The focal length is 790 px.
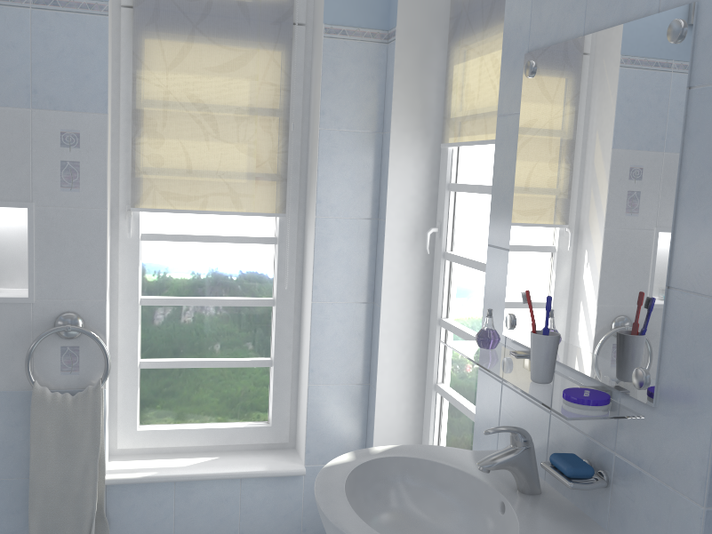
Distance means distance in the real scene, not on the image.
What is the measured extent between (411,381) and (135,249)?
1194 mm

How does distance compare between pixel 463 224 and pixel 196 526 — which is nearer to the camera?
pixel 463 224

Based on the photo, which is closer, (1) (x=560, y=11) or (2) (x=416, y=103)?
(1) (x=560, y=11)

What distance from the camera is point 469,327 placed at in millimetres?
2716

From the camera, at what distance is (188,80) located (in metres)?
3.03

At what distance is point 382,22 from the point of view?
3.01 metres

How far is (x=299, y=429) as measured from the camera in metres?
3.27

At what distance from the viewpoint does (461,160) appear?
2.83 meters

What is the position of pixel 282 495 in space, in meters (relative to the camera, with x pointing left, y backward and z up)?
(0.30, -3.14, -0.92)

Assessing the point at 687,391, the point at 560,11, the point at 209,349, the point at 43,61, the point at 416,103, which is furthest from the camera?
the point at 209,349

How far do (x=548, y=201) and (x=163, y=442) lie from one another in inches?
81.3

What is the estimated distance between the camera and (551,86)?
1749mm

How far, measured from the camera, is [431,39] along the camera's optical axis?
9.72 ft

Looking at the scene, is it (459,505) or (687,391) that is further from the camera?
(459,505)

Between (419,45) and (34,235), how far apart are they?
1.55 m

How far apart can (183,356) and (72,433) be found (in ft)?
1.73

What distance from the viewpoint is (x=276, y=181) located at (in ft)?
10.3

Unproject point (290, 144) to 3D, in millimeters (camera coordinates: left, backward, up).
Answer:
(262, -3167, 490)

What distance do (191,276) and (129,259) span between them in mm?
248

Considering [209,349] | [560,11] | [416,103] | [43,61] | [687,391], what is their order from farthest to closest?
[209,349] > [416,103] > [43,61] > [560,11] > [687,391]

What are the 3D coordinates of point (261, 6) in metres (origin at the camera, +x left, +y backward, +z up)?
(0.36, -3.06, 1.00)

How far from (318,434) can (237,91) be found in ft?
4.55

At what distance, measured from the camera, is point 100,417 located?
112 inches
